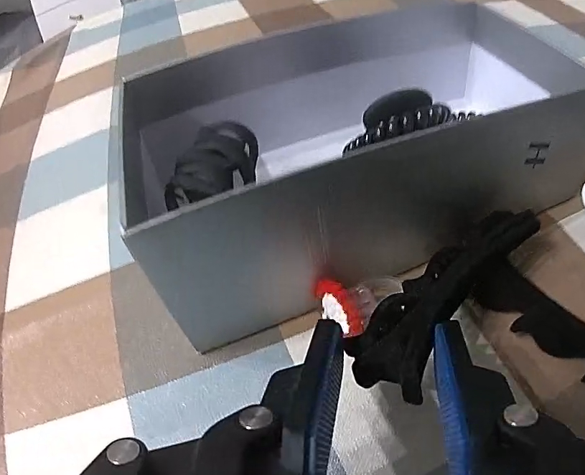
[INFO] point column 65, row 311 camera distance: 7 in.
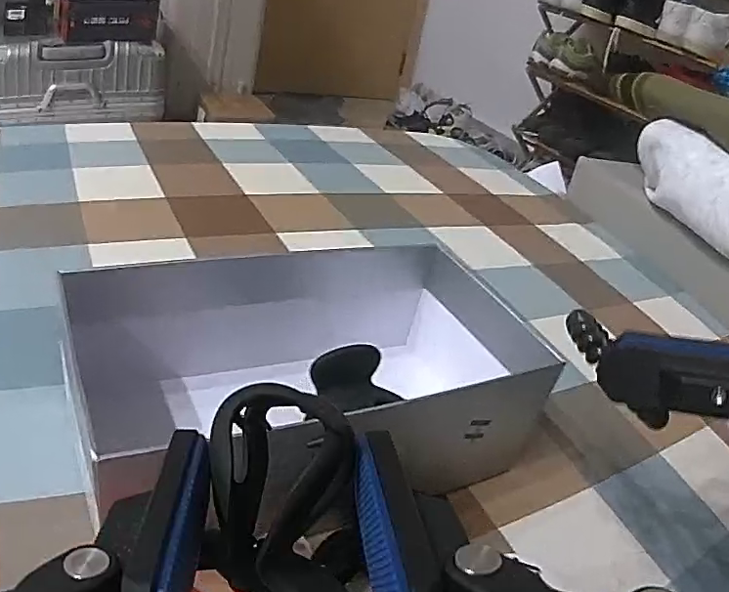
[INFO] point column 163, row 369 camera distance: 10 in.
